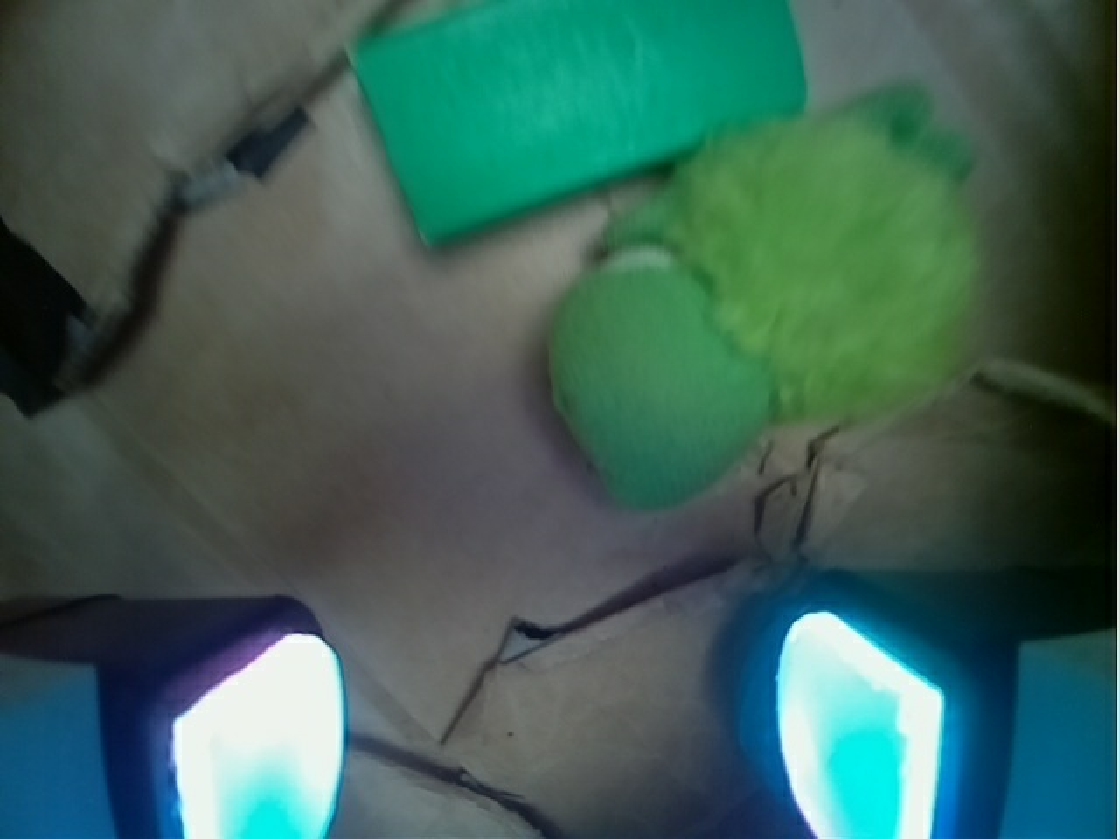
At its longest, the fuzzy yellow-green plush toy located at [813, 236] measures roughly 5.6 centimeters.
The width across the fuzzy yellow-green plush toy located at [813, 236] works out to 4.0 centimeters.
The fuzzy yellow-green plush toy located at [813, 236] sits 6.6 centimeters from the camera.
